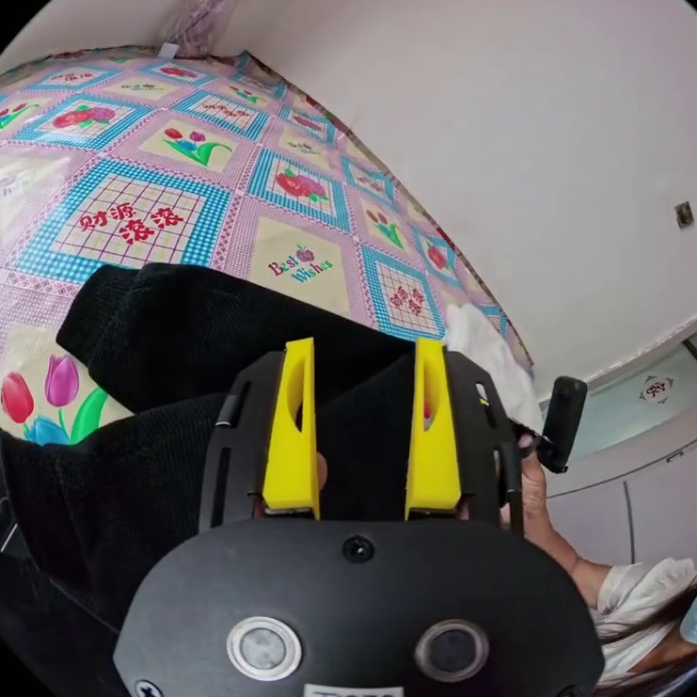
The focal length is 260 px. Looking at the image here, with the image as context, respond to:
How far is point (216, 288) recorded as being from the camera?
0.213 m

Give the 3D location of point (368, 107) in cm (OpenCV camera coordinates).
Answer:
(5.6, -89.8, 74.0)

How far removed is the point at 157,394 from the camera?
0.183 m

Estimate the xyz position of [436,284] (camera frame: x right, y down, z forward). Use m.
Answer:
(0.243, -0.178, 0.693)

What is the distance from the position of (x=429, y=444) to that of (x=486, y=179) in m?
0.999

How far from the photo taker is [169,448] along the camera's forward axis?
0.155m

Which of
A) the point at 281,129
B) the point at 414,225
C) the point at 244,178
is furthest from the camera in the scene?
the point at 414,225

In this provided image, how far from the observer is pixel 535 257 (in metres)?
0.785

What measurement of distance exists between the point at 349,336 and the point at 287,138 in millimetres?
680

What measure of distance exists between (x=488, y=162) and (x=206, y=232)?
903 millimetres

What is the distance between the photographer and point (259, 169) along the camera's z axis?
439mm

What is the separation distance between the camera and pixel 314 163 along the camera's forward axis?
23.82 inches

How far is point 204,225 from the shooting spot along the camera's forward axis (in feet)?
1.001

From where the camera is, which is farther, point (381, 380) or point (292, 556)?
point (381, 380)

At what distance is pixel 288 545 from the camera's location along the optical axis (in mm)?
47

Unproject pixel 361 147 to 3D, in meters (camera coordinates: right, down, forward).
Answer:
(0.038, -0.771, 0.842)

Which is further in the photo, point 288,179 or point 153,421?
point 288,179

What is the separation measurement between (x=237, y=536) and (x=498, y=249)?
106.5 centimetres

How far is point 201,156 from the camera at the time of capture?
356 mm

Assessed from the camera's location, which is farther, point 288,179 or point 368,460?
point 288,179

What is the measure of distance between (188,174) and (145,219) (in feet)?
0.439

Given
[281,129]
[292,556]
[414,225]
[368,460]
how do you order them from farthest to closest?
[414,225] > [281,129] > [368,460] > [292,556]

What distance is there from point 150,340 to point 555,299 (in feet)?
3.845
